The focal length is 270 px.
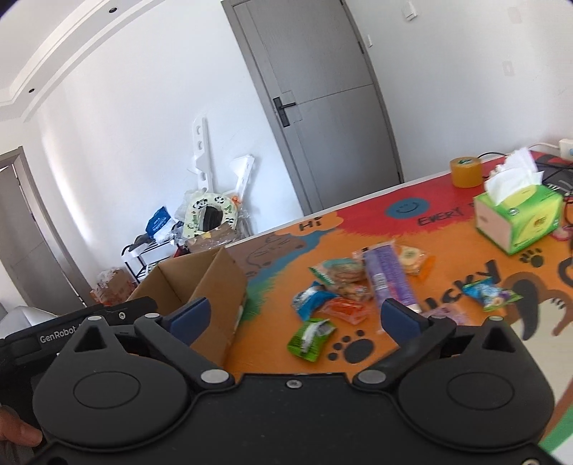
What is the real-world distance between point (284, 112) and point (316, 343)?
178.0 centimetres

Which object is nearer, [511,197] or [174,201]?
[511,197]

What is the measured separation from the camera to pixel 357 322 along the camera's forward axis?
0.29 m

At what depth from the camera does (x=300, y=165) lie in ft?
6.29

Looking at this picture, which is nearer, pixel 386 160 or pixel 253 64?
pixel 253 64

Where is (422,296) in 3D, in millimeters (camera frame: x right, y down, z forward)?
(157, 74, 297)

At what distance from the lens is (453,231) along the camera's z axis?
38.0cm

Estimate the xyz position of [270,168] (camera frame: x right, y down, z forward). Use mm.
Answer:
(-170, -496, 1917)

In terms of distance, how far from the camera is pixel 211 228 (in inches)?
70.79

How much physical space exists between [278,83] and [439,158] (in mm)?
1176

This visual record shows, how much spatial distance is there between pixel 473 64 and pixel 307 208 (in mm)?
1563

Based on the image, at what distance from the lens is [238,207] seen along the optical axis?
1778mm

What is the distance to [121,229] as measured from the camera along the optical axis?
2.08 metres

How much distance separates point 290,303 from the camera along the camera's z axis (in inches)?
14.99

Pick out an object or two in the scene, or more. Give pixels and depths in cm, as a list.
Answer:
- green tissue box (519,215): 25.3 cm
- blue packet (310,299): 33.5 cm
- orange packet (346,309): 30.1 cm
- blue-green sweet wrapper (489,293): 22.8 cm
- long purple wrapped bar (389,277): 30.1 cm

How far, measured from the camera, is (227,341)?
31.4cm

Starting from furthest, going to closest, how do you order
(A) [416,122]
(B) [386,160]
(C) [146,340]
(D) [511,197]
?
1. (B) [386,160]
2. (A) [416,122]
3. (D) [511,197]
4. (C) [146,340]

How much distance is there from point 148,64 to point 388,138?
1.94 meters
